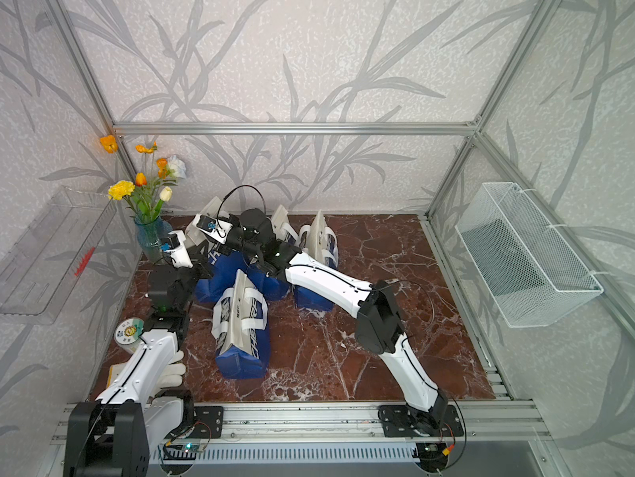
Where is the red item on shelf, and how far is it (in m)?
(88, 255), 0.701 m
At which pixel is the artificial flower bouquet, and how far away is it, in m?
(145, 198), 0.950 m
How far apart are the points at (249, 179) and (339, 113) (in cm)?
41.2
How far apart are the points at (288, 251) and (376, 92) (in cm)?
60.1
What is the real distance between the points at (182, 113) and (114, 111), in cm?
21.2
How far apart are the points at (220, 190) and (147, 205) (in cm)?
30.9
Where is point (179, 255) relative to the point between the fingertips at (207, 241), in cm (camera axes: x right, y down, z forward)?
-4.1, 3.2, -10.4
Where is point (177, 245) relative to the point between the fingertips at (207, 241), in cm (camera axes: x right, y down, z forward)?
-4.3, 0.6, -11.0
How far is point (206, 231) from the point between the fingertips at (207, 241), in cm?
13.1
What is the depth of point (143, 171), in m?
1.091
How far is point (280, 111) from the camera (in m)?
0.940
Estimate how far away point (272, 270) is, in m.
0.647
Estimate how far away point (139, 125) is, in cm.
95.7
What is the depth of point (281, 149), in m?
1.047
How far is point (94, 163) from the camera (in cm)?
90.3
